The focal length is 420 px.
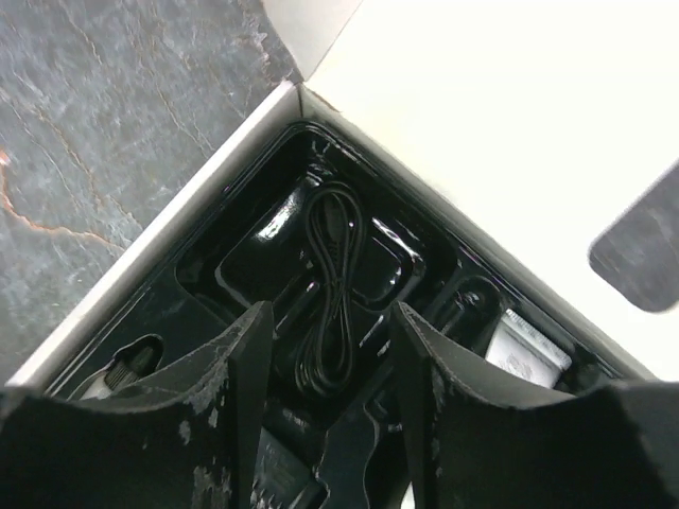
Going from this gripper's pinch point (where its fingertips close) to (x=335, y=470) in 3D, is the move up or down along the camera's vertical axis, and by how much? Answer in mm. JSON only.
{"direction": "down", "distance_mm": 74}

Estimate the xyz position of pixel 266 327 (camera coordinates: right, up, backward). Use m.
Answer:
(-0.023, -0.023, -0.133)

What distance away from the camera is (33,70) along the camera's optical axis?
0.794 feet

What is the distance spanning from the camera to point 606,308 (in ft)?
0.584

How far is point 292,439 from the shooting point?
0.184 metres

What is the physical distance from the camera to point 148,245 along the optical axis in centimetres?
17.5

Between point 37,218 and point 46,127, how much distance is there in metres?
0.054

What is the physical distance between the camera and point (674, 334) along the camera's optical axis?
0.570 feet

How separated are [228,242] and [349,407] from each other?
0.340 feet

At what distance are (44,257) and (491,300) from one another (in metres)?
0.241

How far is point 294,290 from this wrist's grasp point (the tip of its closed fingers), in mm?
72

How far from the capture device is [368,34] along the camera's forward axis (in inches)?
7.19

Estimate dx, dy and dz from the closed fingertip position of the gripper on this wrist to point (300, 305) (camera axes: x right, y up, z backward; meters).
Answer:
(-0.017, -0.005, -0.063)

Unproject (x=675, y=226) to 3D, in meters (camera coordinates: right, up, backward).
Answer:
(0.138, 0.012, -0.168)

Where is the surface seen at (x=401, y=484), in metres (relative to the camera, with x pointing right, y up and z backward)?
(0.028, -0.102, -0.183)

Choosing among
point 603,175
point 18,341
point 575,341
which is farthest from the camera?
point 18,341

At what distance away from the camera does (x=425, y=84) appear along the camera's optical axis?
180 mm

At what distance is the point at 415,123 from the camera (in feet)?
0.605

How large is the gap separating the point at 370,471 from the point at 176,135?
0.682 ft

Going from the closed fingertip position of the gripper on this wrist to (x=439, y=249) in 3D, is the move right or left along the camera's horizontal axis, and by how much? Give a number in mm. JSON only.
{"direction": "right", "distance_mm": 51}

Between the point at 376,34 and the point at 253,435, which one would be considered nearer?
the point at 253,435

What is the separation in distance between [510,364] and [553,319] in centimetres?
2.9

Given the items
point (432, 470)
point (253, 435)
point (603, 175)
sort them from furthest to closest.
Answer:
point (603, 175) → point (253, 435) → point (432, 470)

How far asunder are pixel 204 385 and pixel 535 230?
154 millimetres

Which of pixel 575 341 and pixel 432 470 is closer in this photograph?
pixel 432 470

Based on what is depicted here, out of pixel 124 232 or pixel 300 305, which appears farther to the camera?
pixel 124 232

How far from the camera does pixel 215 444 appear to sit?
3.05 inches
